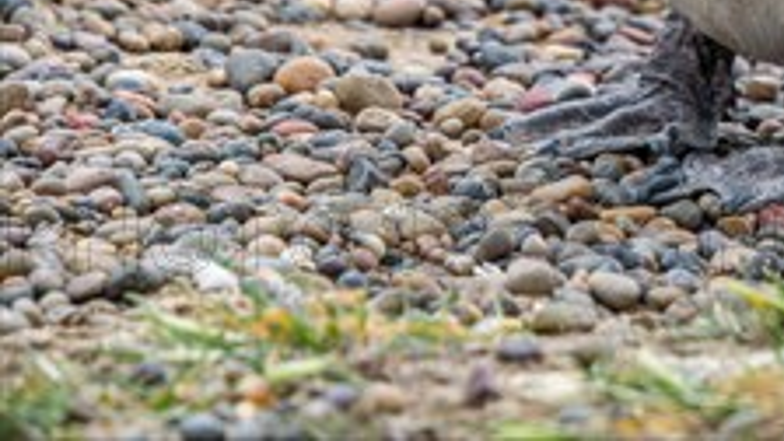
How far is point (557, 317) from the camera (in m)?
6.059
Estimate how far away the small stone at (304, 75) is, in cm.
787.9
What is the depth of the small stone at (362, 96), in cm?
774.2
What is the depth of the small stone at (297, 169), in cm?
719.9
